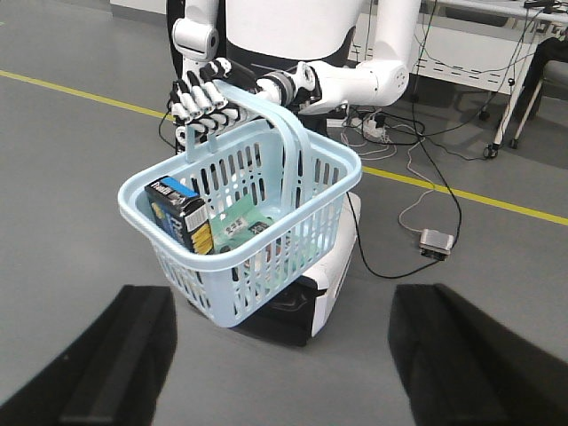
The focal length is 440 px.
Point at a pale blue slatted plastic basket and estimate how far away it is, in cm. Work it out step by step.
Position in the image: (253, 166)
Opposite edges: (186, 150), (313, 264)
Span in pixels = √((313 − 186)² + (264 − 150)²) = 171 px
Actual span ≈ 26.1 cm
Depth = focal length × actual span / span in pixels = 440 × 26.1 / 171 = 67.2 cm
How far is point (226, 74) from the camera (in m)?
0.61
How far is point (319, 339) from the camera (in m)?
1.36
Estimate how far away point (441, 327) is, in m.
0.10
